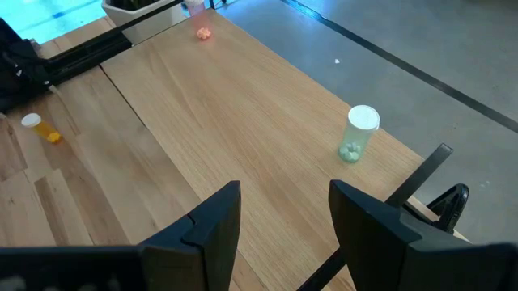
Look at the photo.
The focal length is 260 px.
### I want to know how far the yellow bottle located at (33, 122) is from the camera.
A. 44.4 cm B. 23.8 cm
A

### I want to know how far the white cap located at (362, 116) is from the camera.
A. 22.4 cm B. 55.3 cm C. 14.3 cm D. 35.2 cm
A

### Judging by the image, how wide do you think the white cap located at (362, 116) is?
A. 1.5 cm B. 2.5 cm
B

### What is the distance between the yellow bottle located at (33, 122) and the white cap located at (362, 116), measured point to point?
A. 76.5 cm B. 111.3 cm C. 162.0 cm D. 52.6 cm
D

